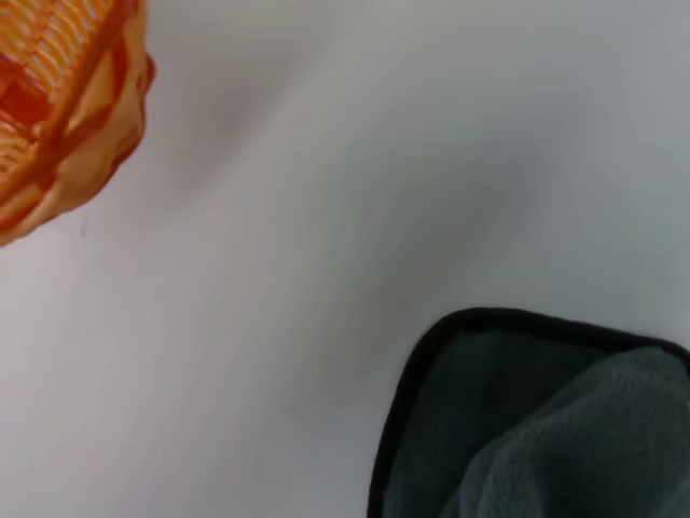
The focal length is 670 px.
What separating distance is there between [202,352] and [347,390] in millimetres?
59

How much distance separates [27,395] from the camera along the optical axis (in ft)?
0.88

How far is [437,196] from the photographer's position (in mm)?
260

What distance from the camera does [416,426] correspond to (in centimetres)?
24.7

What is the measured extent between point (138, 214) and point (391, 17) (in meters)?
0.13

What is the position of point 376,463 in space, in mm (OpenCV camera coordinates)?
(18, 79, 251)

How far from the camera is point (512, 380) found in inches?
9.53

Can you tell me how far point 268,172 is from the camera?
26.7cm

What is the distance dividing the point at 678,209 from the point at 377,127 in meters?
0.12

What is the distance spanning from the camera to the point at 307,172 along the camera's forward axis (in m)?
0.27

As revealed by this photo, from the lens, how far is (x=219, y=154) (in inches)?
10.64

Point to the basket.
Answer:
[64, 107]

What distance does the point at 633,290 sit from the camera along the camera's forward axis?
9.81 inches

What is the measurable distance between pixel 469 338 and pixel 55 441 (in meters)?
0.17

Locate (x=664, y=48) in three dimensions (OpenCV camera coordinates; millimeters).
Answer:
(129, -78, 258)
